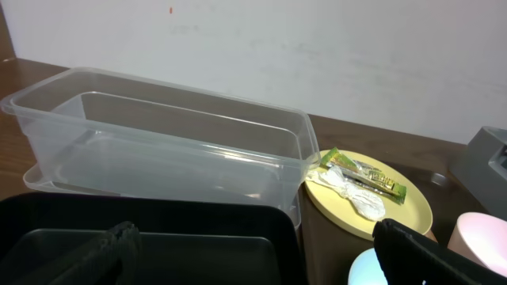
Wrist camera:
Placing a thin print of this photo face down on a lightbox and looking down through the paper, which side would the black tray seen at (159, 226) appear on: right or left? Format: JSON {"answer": "right"}
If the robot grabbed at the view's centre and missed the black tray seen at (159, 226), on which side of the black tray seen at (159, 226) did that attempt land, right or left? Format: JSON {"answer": "right"}
